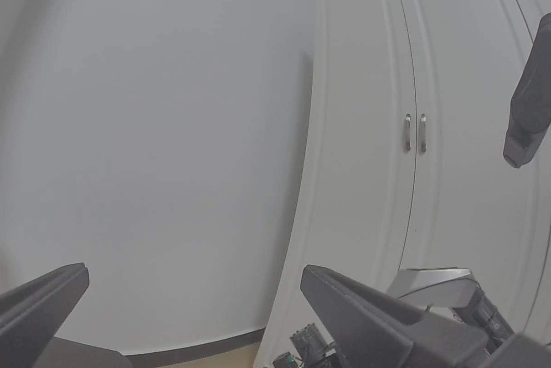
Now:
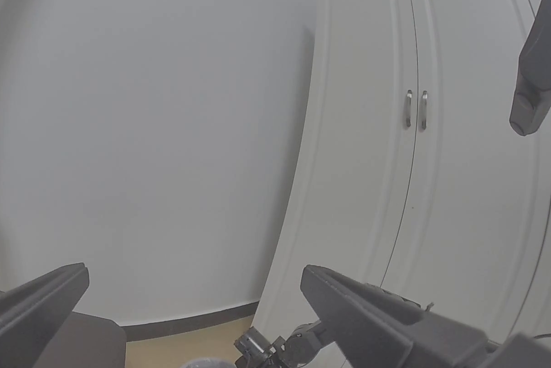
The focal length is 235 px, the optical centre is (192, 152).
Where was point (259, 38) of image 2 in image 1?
[259, 66]
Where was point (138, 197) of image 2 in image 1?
[143, 226]
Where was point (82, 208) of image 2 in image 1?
[87, 237]
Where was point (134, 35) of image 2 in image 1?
[137, 68]
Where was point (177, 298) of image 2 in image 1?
[183, 326]
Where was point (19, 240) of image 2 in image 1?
[25, 269]
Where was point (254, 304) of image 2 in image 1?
[260, 331]
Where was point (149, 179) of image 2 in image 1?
[153, 208]
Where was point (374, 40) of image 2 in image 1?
[371, 65]
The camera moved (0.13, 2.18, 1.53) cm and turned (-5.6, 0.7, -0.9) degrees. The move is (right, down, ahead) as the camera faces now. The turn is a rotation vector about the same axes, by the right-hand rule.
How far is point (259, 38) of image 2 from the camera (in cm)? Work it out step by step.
Match in image 1: (259, 66)
Lens distortion: too large to triangulate
Estimated depth ≈ 97.0 cm
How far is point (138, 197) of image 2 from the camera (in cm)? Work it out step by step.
Match in image 1: (143, 226)
Lens distortion: small
With the camera's turn undone = (143, 226) rotated by (5.6, -0.7, 0.9) degrees = (140, 201)
Disparity in y = 201 − 197 = 4 px, too small to triangulate
Estimated depth ≈ 76.6 cm
